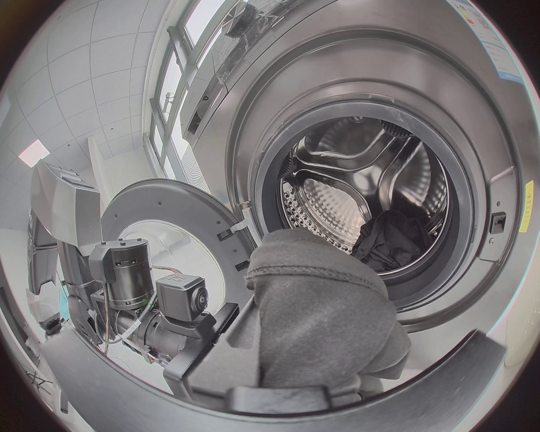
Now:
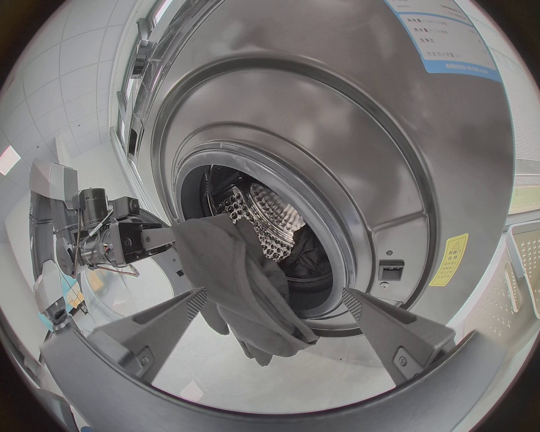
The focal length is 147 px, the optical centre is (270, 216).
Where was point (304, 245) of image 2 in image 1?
[376, 238]
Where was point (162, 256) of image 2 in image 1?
[218, 243]
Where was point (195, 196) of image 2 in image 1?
[276, 173]
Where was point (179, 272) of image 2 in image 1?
[238, 266]
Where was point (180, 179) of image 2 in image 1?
[279, 144]
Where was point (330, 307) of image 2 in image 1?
[438, 285]
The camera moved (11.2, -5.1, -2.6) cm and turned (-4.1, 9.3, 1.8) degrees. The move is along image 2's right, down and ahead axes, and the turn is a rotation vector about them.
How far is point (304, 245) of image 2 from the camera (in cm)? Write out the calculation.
In image 1: (376, 238)
Lens distortion: too large to triangulate
Depth ≈ 36.4 cm
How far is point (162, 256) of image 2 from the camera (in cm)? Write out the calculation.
In image 1: (218, 243)
Lens distortion: too large to triangulate
Depth ≈ 28.8 cm
